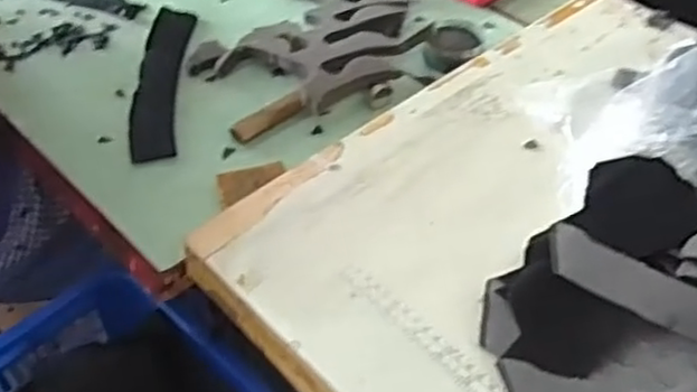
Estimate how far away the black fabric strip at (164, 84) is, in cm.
83.0
